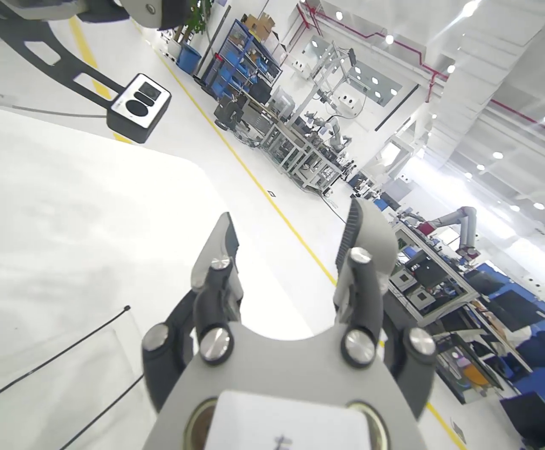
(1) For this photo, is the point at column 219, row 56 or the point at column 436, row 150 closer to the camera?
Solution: the point at column 219, row 56
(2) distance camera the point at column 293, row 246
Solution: approx. 2.17 metres
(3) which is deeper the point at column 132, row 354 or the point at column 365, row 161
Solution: the point at column 365, row 161
